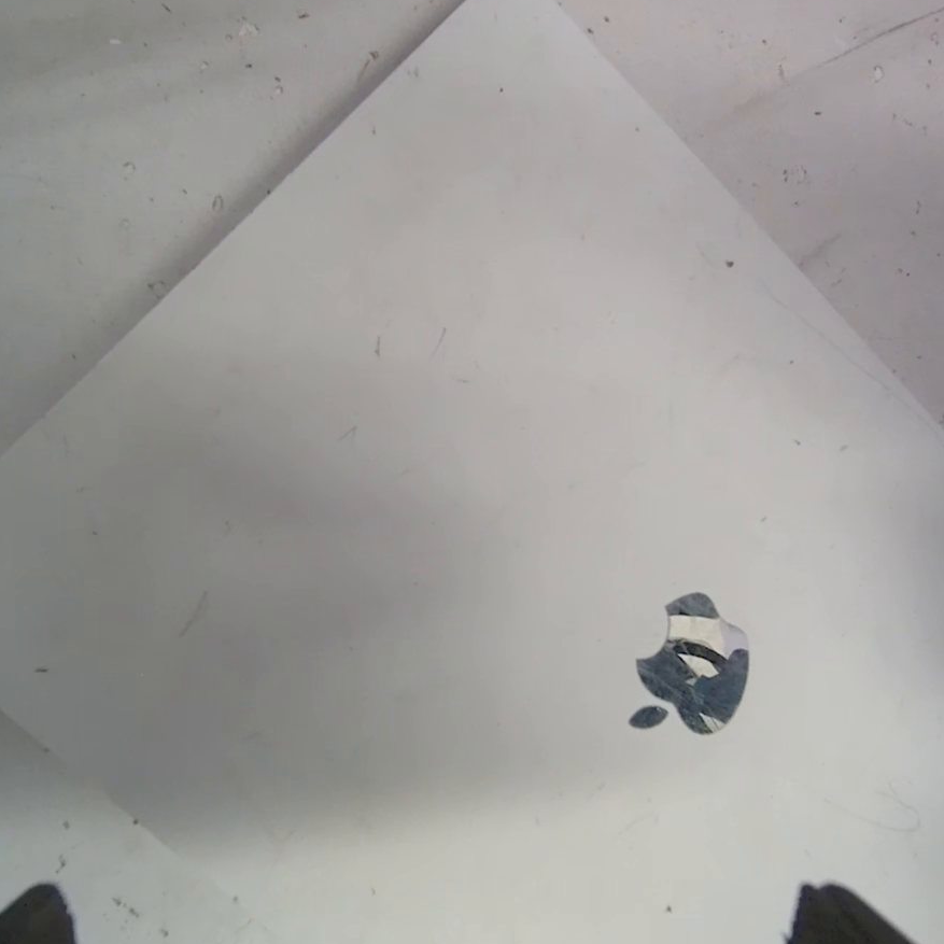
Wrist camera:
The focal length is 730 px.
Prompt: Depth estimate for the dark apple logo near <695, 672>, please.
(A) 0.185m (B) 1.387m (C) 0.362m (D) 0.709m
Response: A

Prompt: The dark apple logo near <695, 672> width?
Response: 0.026m.

